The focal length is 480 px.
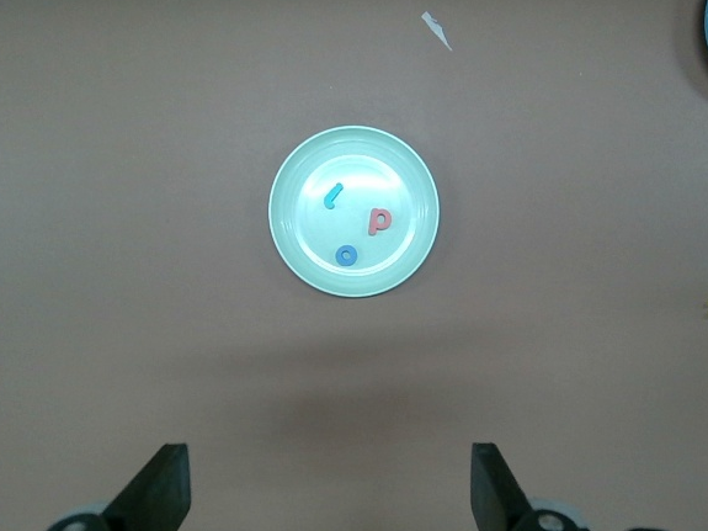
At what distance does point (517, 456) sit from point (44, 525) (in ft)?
1.996

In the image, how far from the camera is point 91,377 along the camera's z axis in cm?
58.9

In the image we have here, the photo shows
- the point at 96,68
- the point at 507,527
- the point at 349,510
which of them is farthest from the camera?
the point at 349,510

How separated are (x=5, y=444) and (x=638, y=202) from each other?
84.2 cm

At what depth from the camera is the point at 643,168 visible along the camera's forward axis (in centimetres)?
57.9

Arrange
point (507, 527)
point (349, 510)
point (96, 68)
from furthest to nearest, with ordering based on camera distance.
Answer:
point (349, 510) → point (96, 68) → point (507, 527)

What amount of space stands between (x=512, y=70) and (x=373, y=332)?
0.357 metres

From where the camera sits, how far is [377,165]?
569 millimetres

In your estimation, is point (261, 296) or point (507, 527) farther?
point (261, 296)

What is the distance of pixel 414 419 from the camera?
0.597 m

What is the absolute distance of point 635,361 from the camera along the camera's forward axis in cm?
59.6

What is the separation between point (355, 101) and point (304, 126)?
67mm

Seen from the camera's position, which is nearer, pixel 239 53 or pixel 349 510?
pixel 239 53

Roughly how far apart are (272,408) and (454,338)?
0.244 meters

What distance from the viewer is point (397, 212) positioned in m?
0.573

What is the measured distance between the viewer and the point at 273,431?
59.7cm

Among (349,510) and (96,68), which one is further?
(349,510)

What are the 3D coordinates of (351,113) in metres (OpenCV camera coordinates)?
(-0.003, -0.180, 0.570)

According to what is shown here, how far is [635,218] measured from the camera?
0.583 metres

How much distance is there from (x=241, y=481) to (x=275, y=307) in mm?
228

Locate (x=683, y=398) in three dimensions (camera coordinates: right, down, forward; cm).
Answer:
(42.6, 17.2, 60.0)

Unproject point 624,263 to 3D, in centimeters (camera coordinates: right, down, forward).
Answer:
(33.9, -0.3, 58.7)

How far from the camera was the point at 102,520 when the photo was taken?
0.106 m
